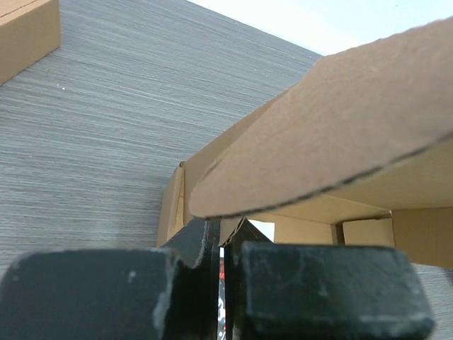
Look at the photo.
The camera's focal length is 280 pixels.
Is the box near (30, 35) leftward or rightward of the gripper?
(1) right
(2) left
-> 2
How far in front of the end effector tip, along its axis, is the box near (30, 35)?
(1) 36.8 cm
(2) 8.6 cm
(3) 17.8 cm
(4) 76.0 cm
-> 3
